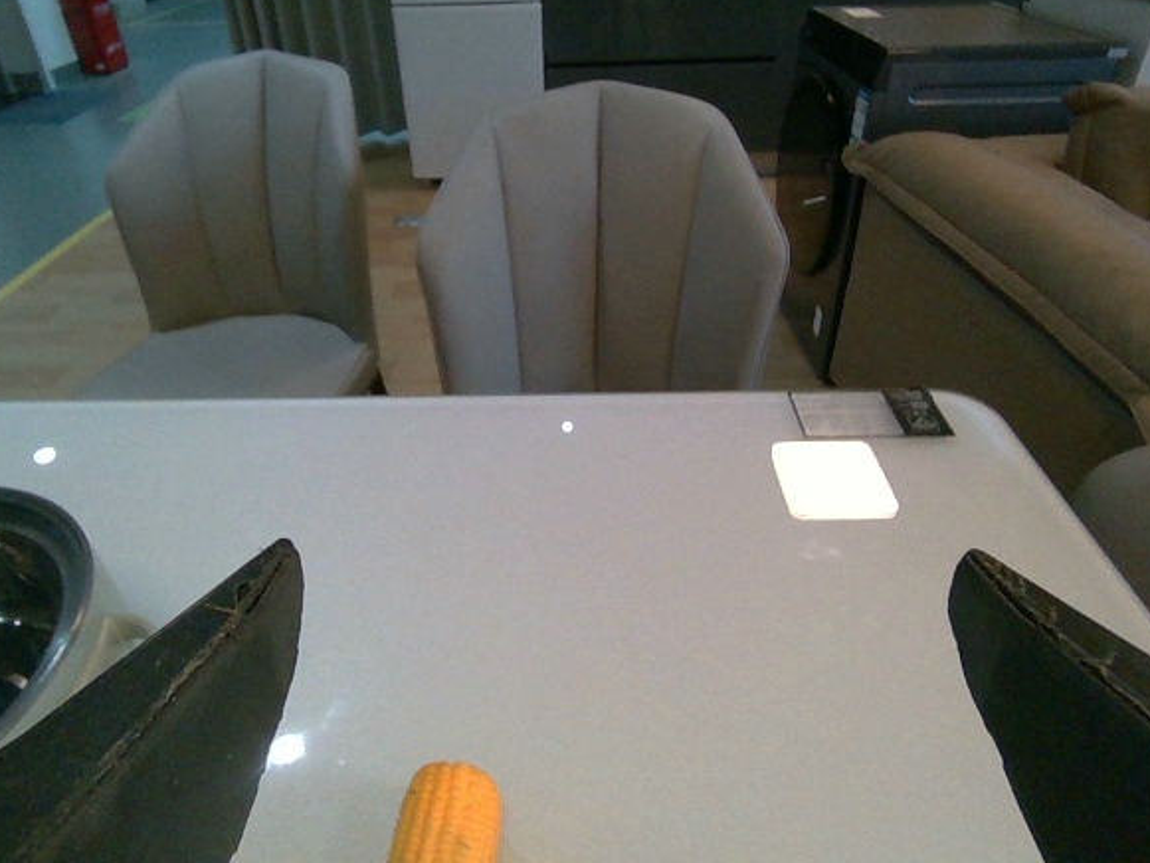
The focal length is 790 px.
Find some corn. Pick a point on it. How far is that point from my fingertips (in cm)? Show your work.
Where the fingertips would meet: pixel (622, 574), depth ~ 10.0 cm
Corn: pixel (446, 814), depth ~ 36.9 cm
Forward = object depth - fingertip depth = 36.9 - 10.0 = 26.9 cm
Right of the fingertips ~ -6.2 cm
Down from the fingertips ~ 17.4 cm
Straight-line distance = sqrt(forward**2 + right**2 + down**2) = sqrt(26.9**2 + (-6.2)**2 + 17.4**2) = 32.6 cm
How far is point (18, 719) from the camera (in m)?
0.33
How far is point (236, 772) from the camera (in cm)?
8.4
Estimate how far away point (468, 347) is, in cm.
105.4
